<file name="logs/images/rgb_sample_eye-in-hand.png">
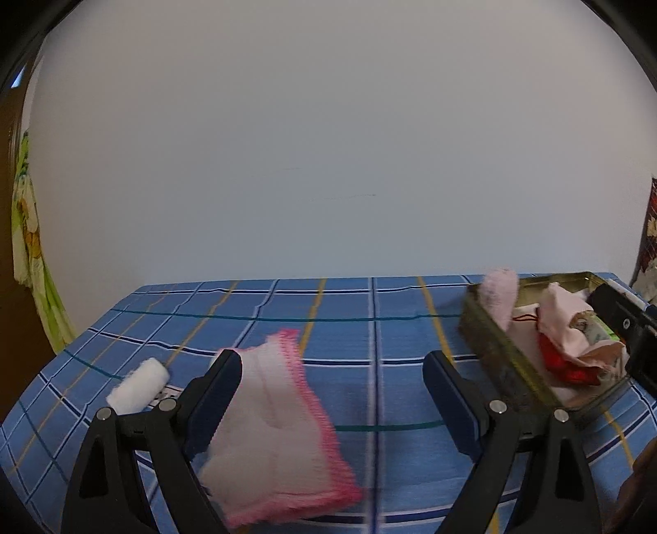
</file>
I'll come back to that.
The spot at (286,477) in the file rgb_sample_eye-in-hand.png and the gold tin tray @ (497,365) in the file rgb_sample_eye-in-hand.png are 19 cm apart.
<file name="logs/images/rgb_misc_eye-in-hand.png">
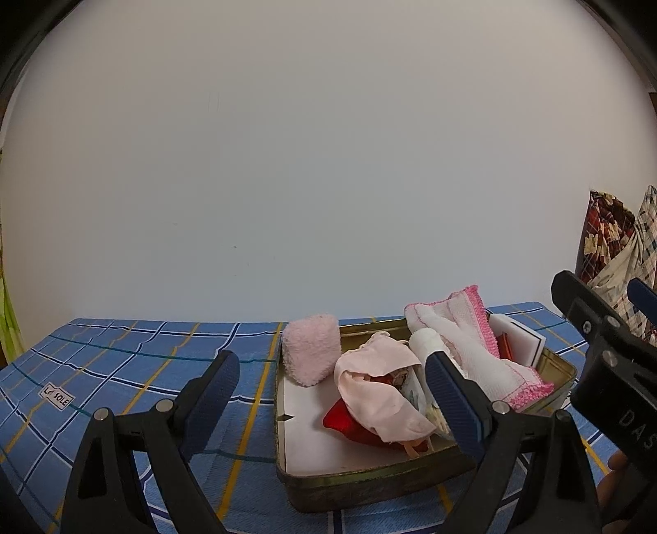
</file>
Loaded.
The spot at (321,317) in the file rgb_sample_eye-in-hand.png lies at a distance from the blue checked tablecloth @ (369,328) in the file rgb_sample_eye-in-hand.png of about 7 cm.
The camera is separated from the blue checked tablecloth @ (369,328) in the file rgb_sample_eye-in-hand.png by 29 cm.
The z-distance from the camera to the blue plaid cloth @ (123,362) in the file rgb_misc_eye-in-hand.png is 27 cm.
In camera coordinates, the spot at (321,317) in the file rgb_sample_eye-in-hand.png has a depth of 32 cm.
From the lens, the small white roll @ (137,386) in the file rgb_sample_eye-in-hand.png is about 18 cm away.
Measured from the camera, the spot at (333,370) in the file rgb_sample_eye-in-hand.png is 23 cm away.
